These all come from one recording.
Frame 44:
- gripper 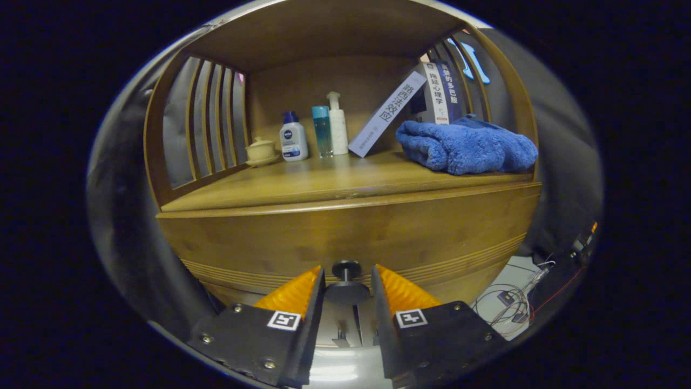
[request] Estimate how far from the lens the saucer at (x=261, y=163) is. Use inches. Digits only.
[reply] 15.1
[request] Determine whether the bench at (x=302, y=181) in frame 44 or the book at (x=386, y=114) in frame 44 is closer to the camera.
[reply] bench
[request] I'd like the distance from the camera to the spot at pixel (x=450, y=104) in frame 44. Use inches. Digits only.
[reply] 10.5
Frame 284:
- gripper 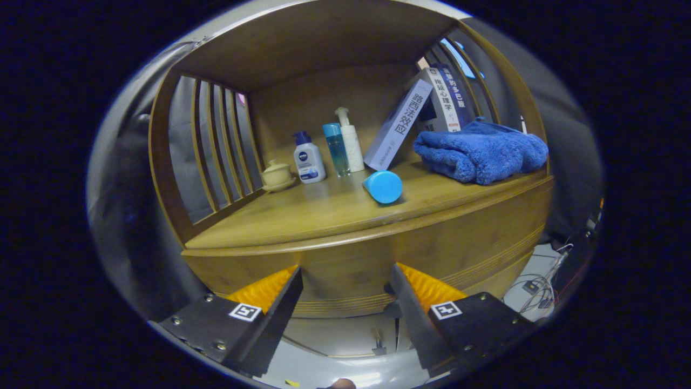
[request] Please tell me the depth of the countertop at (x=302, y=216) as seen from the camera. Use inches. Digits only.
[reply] 7.6
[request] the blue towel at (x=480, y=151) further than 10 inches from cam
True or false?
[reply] False
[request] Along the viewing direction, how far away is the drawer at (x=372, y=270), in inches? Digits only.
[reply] 5.6
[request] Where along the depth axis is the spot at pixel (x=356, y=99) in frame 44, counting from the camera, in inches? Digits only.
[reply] 16.4
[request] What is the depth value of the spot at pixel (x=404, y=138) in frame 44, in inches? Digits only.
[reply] 9.9
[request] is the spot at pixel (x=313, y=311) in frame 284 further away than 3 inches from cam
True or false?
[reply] True
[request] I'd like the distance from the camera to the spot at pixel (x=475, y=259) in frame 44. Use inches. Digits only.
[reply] 6.5
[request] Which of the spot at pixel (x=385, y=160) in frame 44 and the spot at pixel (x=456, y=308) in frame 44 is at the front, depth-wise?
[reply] spot at pixel (x=456, y=308) in frame 44
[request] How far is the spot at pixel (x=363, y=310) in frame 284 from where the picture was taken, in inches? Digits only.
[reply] 6.1
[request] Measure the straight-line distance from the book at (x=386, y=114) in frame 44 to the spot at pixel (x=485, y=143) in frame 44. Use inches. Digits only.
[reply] 8.1
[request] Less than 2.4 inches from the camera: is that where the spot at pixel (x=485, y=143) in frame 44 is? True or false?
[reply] False
